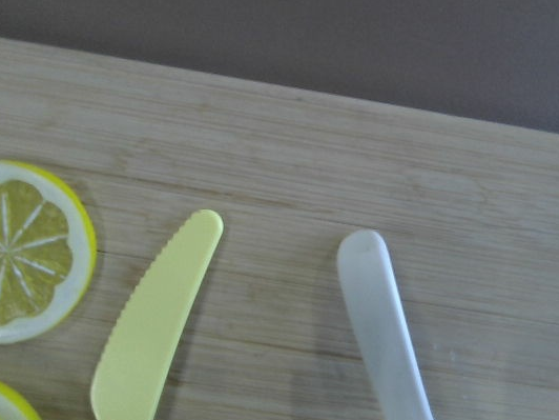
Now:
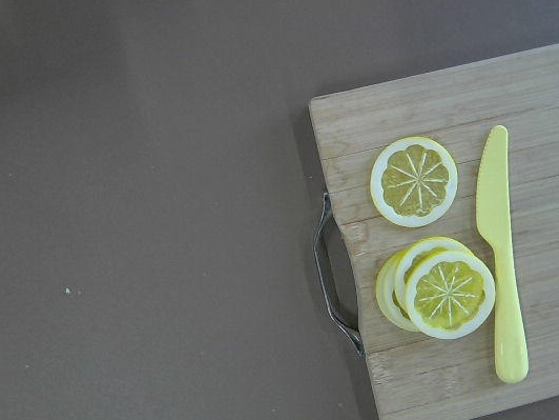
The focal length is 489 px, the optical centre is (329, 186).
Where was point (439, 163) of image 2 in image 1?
[61, 237]
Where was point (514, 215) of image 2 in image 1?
[181, 391]
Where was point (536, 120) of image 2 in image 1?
[291, 230]
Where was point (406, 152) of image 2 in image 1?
[3, 188]
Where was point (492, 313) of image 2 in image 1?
out of view
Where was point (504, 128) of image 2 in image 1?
[219, 221]
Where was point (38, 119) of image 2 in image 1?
out of view
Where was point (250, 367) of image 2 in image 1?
out of view
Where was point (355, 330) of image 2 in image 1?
out of view
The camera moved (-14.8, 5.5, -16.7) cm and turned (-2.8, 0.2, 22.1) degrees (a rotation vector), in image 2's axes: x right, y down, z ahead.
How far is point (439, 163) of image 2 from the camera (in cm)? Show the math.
Same point in image 1: (61, 237)
Lens distortion: small
Corrected for the turn = (61, 237) rotated by (2.8, -0.2, -22.1) degrees = (95, 310)
Shift in x = 95 - 439 = -344 px
Pixels from centre = 95 - 329 = -234 px
Depth = (focal length * move right - pixels from centre * move ahead) / shift = (489 * (-14.8) - (-234) * (-16.7)) / (-344) = (-7237.2 - 3907.8) / (-344) = -11145 / (-344) = 32.4 cm
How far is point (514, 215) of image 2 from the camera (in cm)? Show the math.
Same point in image 1: (181, 391)
Lens distortion: small
Corrected for the turn = (181, 391) rotated by (2.8, -0.2, -22.1) degrees = (264, 404)
Shift in x = 264 - 514 = -250 px
Pixels from centre = 264 - 329 = -65 px
Depth = (focal length * move right - pixels from centre * move ahead) / shift = (489 * (-14.8) - (-65) * (-16.7)) / (-250) = (-7237.2 - 1085.5) / (-250) = -8322.7 / (-250) = 33.3 cm
